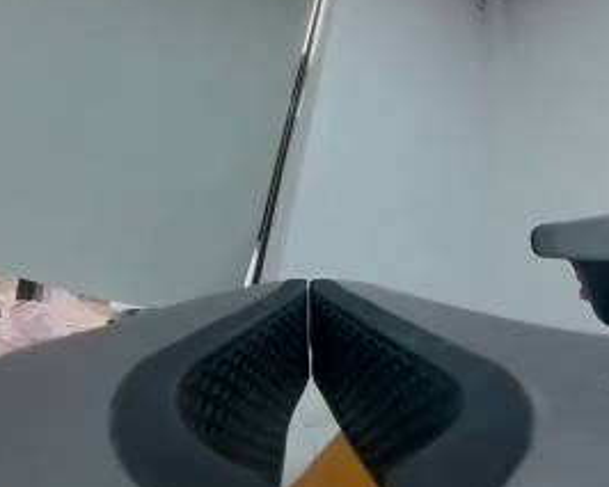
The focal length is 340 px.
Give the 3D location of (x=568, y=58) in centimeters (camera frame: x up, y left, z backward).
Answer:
(80.1, -132.5, -126.5)

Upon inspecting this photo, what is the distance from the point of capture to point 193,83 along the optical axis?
133.6cm

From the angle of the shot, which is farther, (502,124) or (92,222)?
(502,124)

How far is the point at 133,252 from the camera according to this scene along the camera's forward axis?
4.459 ft

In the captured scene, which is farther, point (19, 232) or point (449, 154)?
point (449, 154)

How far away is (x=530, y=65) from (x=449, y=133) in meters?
0.61

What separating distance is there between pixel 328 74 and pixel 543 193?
1.17 meters

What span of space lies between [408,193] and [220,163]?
0.85 m

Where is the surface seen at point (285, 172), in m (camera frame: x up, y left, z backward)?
(0.303, 0.086, -1.487)

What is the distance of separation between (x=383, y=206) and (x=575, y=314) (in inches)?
37.71

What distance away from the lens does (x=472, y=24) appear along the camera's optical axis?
1637mm

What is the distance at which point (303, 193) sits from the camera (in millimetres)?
1348

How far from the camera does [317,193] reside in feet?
4.49

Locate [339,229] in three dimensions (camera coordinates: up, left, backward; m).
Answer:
(0.053, -0.143, -1.423)

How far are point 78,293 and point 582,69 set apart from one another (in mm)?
2420

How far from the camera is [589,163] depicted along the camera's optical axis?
4.089 ft

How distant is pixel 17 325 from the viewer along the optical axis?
1.12 metres

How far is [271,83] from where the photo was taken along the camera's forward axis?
145.8 centimetres

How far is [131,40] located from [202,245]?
94.3cm

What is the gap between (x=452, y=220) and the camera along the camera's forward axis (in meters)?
1.65

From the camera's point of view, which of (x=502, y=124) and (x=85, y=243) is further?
(x=502, y=124)
